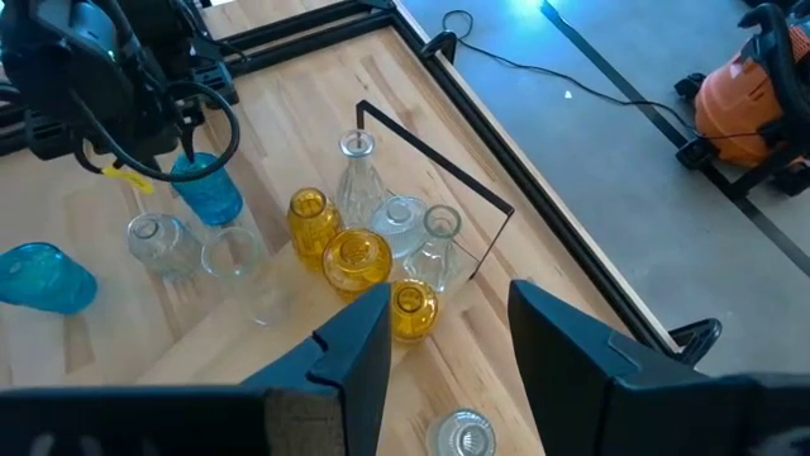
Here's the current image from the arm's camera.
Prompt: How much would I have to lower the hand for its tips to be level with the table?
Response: I'd estimate 16.4 inches.

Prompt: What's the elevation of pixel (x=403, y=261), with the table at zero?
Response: Its height is 1.9 inches.

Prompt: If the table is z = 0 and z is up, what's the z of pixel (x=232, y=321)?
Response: Its height is 1.7 inches.

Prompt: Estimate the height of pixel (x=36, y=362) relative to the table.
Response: It's 0.0 inches up.

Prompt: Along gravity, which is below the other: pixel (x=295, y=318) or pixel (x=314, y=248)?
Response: Pixel (x=295, y=318) is lower.

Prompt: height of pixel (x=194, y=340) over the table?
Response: It's 1.7 inches up.

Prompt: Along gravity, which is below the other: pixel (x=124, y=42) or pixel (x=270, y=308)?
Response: Pixel (x=270, y=308) is lower.

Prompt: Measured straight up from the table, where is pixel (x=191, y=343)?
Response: It's 1.7 inches up.

